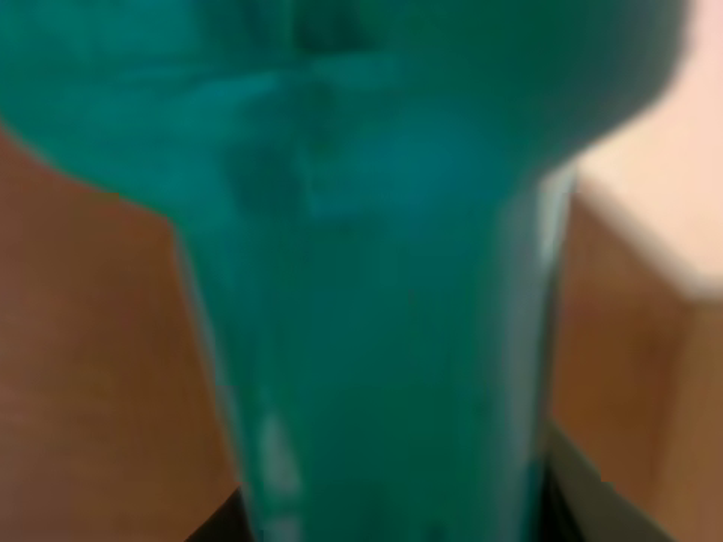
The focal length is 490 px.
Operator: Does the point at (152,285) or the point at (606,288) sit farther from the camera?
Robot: The point at (606,288).
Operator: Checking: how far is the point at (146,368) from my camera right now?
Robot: Roughly 22.1 cm.
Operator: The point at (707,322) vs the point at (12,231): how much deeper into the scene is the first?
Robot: Roughly 29.1 cm.
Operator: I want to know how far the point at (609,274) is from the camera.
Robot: Roughly 43.0 cm.
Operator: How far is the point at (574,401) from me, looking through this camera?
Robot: Roughly 40.1 cm.
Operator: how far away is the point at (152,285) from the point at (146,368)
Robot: Roughly 3.6 cm.
